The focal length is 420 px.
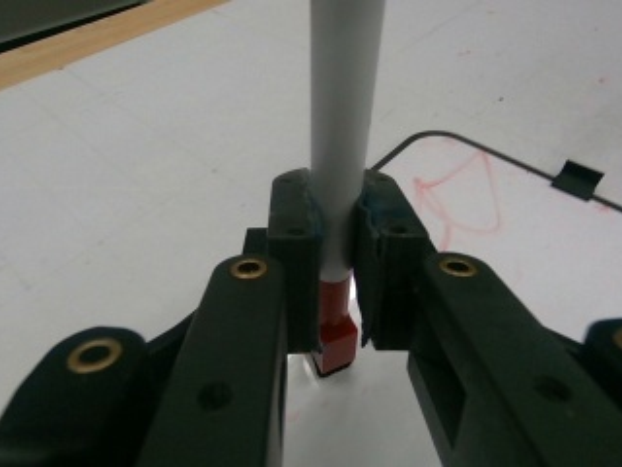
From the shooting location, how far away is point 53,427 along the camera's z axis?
0.161 ft

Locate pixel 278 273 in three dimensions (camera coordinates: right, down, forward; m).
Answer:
(-0.006, 0.007, 0.078)

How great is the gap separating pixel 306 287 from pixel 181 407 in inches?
1.60

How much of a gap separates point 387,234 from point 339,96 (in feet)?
0.096

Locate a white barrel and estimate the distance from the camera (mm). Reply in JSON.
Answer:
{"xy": [343, 117], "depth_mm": 88}

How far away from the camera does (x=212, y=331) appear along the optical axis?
0.063 meters

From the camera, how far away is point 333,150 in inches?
3.65

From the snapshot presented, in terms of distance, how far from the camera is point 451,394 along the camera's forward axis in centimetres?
7.4

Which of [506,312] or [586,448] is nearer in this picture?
[586,448]

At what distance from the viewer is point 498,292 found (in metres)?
0.072

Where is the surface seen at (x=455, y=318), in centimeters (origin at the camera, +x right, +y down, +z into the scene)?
(2.3, 1.3, 6.6)

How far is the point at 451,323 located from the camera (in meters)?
0.067

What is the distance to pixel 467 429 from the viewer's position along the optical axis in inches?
2.46

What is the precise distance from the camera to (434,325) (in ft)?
0.245
